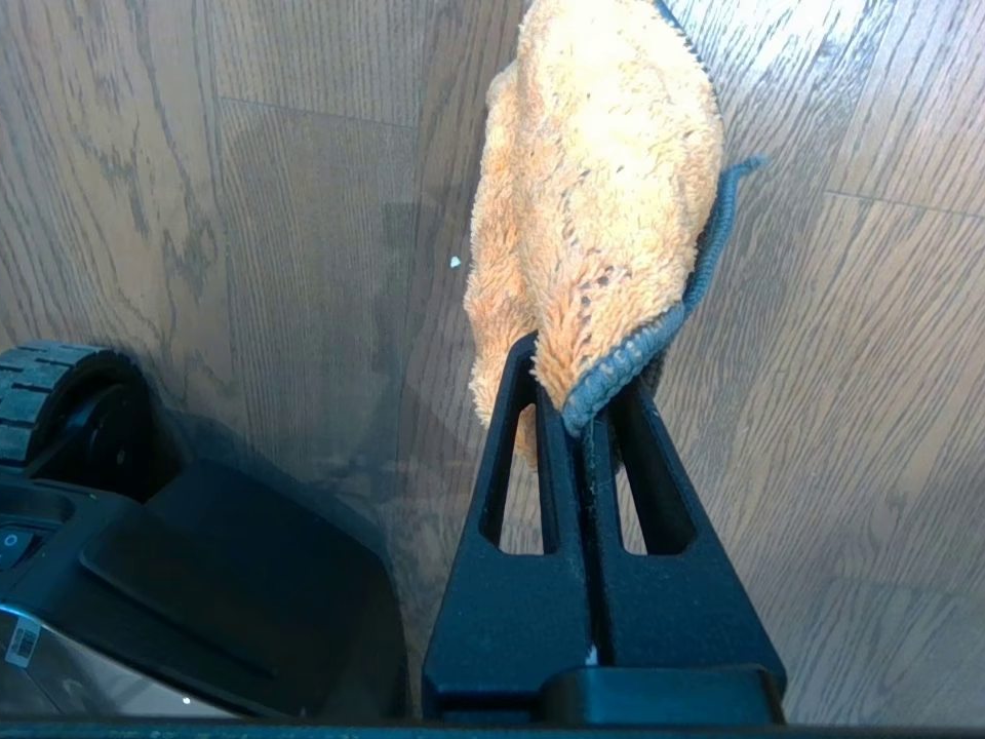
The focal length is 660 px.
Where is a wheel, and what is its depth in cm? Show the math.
Position in the image: (33, 386)
Edge pixels: (2, 354), (56, 436)
Apparent size = √((56 - 2)² + (436 - 354)²) = 98 px
Real size ≈ 6.3 cm
Depth = focal length · real size / apparent size = 660 · 6.3 / 98 = 42.4 cm
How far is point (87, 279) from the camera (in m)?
0.476
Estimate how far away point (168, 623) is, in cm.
34.4
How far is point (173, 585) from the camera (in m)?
0.361
